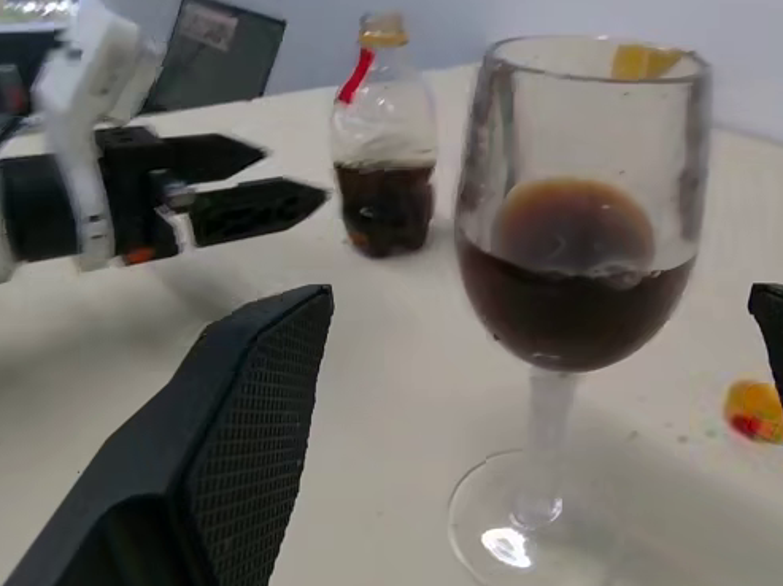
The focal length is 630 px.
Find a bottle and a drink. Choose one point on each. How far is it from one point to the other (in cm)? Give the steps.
Bottle: at (381, 121), depth ≈ 34.9 cm
Drink: at (569, 291), depth ≈ 15.7 cm
Gap in the image plane ≈ 11.1 cm
Depth gap = 34.9 - 15.7 = 19.2 cm
Total distance = √(gap in the image plane² + depth gap²) = √(11.1² + 19.2²) = 22.2 cm
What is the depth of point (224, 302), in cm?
34.4
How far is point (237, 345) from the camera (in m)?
0.07
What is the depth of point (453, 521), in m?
0.23
